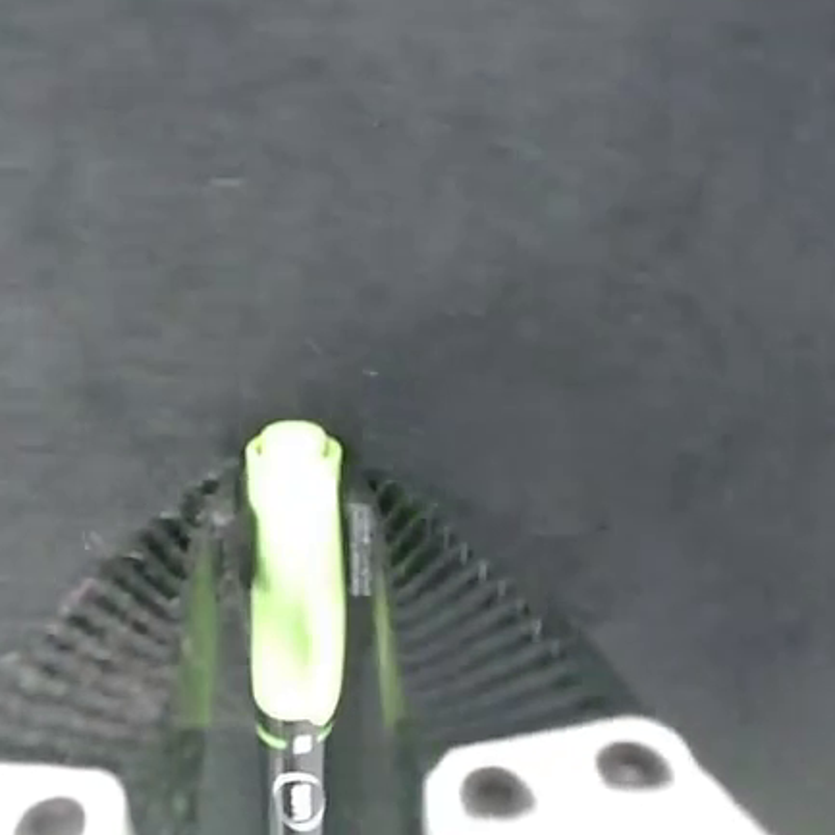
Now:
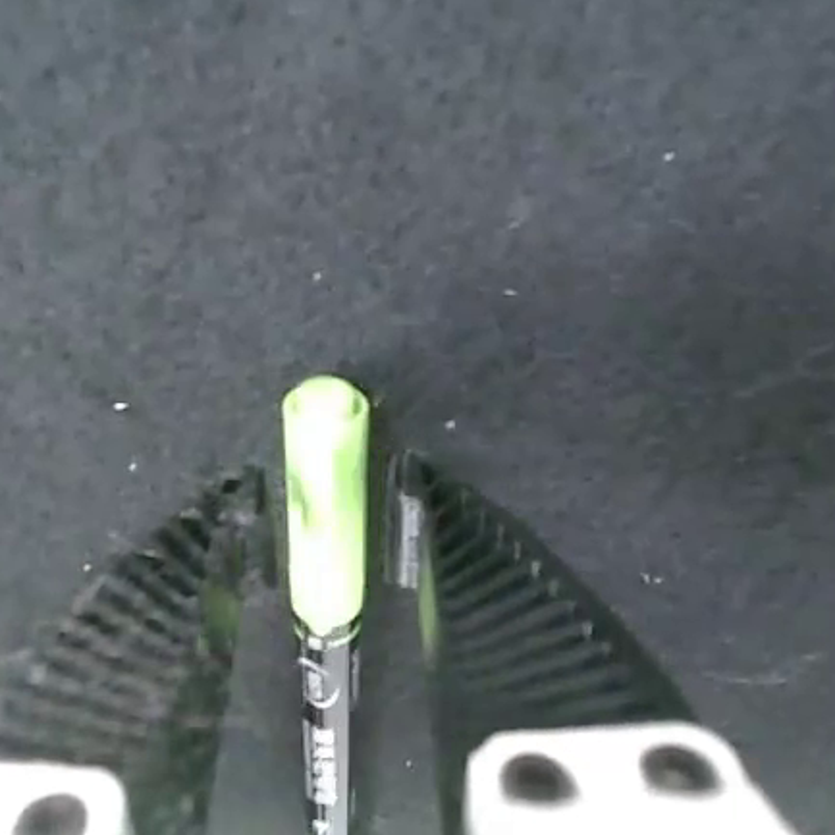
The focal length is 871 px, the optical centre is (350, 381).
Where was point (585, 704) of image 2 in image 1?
on the gripper
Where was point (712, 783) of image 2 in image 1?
on the gripper
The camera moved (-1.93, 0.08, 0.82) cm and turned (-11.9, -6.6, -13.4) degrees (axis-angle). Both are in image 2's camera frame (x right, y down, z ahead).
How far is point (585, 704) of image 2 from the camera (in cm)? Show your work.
In image 1: it moves with the camera, so can't triangulate
Depth by eye: about 8.8 cm
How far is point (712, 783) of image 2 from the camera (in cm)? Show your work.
In image 1: it moves with the camera, so can't triangulate
Depth by eye: about 7.7 cm
